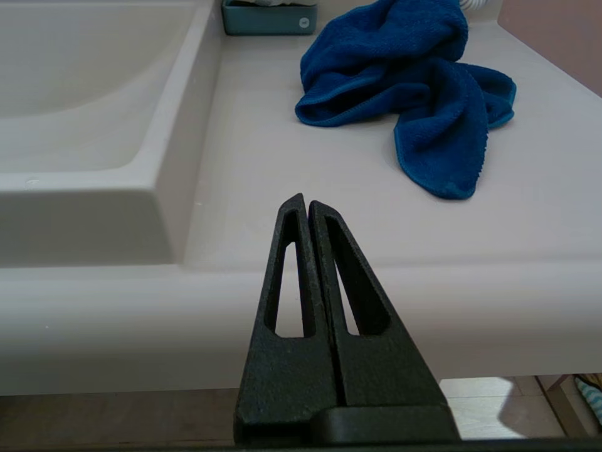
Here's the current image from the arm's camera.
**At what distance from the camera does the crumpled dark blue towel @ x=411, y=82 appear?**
0.344 m.

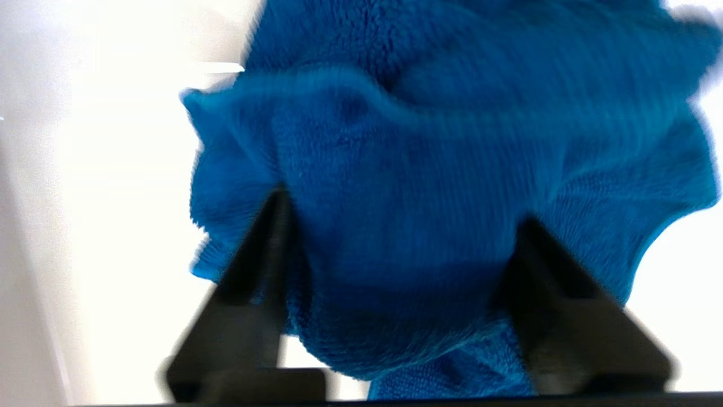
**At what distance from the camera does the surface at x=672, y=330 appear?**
0.178 m.

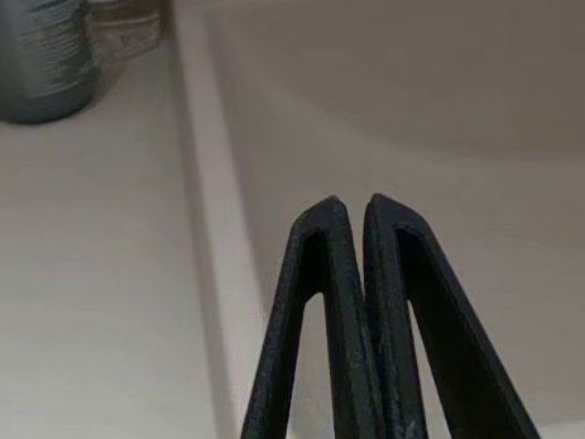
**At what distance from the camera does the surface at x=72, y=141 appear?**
0.462 m.

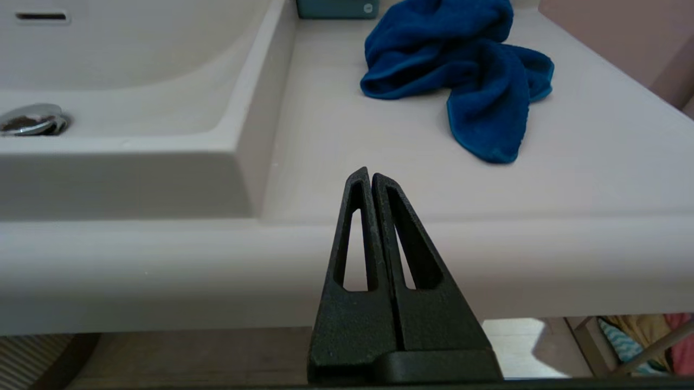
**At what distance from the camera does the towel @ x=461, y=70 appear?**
0.337 m.

